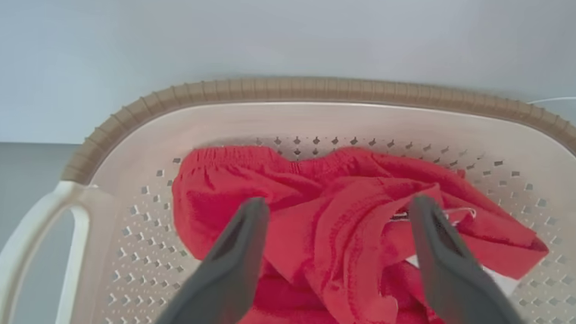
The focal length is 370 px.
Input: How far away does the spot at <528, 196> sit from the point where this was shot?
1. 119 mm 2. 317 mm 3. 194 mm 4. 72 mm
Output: 3.
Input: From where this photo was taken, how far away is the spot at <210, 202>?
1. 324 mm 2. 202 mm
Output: 2.
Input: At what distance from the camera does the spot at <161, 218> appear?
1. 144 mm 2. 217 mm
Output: 2.
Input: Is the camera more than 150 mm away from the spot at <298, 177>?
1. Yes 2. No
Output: 1.
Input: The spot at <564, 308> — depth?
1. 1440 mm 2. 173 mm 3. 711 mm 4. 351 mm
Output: 2.
